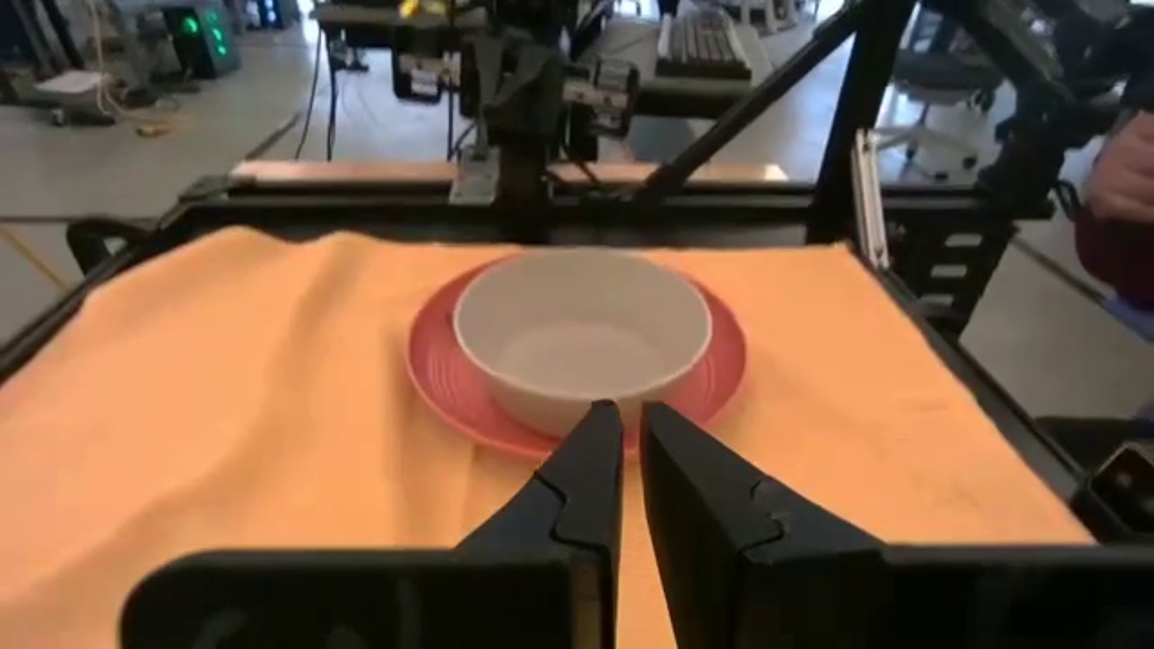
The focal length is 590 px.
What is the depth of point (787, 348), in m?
0.476
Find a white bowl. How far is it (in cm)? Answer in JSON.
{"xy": [583, 325], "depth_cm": 46.6}
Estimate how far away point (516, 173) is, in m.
0.642
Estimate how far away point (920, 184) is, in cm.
75.0
